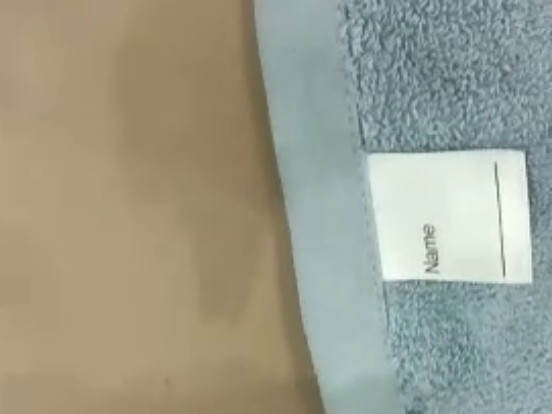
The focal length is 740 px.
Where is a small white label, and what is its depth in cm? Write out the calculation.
Pixel: (449, 207)
Edges: (375, 217), (528, 217)
Size in pixels = 528 - 375 = 153 px
Physical size ~ 3.5 cm
Distance = focal length * physical size / size in pixels = 740 * 3.5 / 153 = 16.9 cm
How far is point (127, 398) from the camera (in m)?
0.178
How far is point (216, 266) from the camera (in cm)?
16.6
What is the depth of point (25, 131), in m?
0.149
